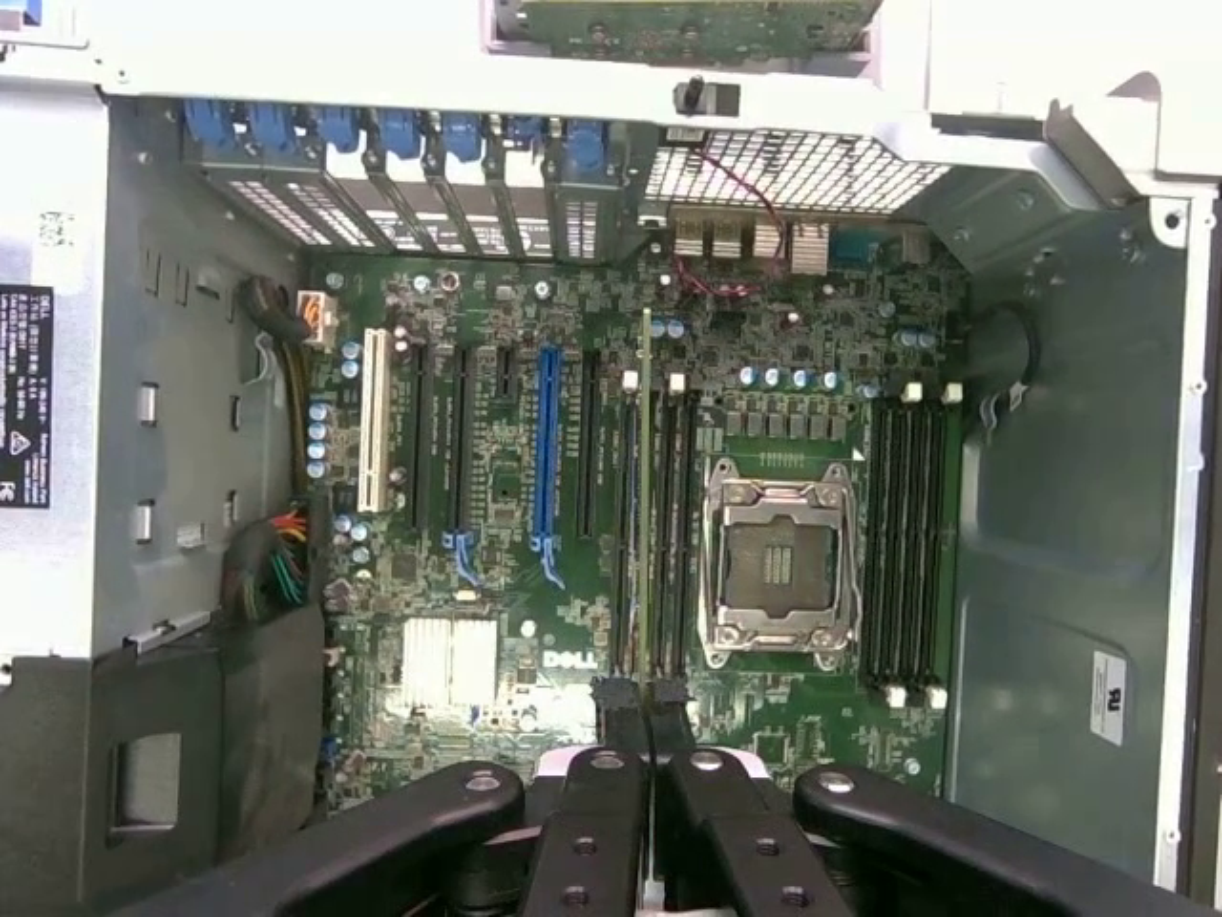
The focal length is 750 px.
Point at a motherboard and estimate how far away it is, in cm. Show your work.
Pixel: (592, 472)
Edge pixels: (334, 531), (955, 513)
Size in the image = √((955 - 334)² + (531 - 513)²) = 621 px
True size ≈ 30.5 cm
Depth = focal length · true size / size in the image = 750 · 30.5 / 621 = 36.8 cm
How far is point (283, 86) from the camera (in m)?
0.212
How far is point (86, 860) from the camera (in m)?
0.219
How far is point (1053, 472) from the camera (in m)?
0.304
